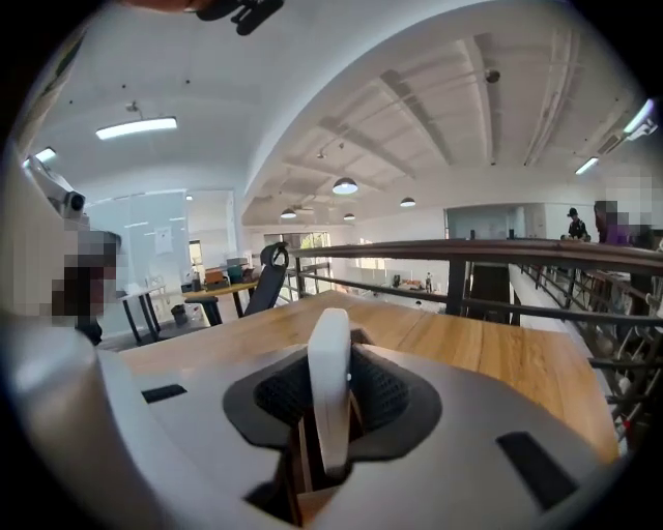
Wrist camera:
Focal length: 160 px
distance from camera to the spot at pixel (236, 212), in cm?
311.9
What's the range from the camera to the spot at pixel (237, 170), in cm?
300.7
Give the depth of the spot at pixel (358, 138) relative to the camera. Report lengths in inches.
134.4
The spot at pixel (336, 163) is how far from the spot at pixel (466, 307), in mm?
5330
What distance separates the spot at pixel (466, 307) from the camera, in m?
0.540
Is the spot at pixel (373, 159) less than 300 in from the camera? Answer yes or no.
yes
